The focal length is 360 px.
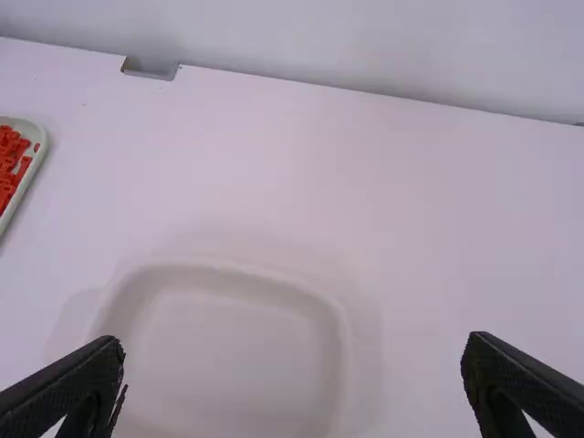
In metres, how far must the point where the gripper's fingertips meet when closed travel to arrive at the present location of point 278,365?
0.21

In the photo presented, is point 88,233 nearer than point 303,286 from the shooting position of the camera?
No

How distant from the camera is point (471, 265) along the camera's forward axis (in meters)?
0.35

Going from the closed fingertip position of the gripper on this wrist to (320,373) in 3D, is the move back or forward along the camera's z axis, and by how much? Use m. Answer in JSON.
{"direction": "forward", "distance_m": 0.190}

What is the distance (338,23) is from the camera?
0.40 m

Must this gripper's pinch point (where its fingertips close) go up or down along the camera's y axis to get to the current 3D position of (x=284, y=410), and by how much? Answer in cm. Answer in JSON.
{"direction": "down", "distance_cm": 11.0}

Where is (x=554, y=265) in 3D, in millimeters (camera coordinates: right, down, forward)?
(267, 44, 363)

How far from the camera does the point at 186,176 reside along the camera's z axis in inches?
14.49

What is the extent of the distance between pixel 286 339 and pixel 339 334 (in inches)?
1.95

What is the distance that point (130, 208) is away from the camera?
0.34 metres

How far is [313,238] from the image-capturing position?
1.147ft

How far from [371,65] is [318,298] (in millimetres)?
306

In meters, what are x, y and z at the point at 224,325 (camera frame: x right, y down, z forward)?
(-0.058, 0.086, 0.301)

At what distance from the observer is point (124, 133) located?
385 mm

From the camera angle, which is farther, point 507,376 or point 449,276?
point 449,276

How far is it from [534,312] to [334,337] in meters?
0.20

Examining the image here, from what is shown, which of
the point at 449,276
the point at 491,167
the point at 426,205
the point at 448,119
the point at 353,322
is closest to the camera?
the point at 353,322

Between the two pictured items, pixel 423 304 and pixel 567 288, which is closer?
pixel 423 304

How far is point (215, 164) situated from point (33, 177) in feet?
0.58

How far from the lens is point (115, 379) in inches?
3.61

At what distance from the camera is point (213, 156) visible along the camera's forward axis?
0.38 metres

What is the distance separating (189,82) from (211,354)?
0.32 metres

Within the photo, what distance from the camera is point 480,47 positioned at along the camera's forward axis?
1.325 feet

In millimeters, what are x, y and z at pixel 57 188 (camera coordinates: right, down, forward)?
(-231, -34, 346)

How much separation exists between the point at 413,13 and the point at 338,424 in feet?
1.31

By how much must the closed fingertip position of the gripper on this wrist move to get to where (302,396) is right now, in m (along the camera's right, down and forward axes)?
(0.007, 0.102, 0.186)

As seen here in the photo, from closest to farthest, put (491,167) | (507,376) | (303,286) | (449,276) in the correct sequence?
(507,376), (303,286), (449,276), (491,167)
